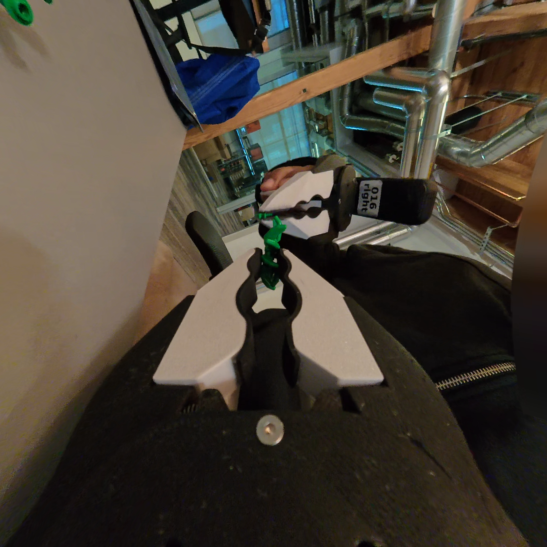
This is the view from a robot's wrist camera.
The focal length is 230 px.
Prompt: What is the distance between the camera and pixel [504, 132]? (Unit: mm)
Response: 1768 millimeters

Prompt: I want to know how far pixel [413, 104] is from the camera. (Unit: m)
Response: 2.207 meters

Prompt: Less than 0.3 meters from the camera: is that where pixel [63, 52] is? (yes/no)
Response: Yes

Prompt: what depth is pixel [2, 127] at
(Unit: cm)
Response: 7.9 centimeters

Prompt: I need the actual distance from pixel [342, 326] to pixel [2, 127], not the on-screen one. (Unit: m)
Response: 0.137 meters

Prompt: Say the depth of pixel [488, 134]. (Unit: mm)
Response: 2575 millimeters

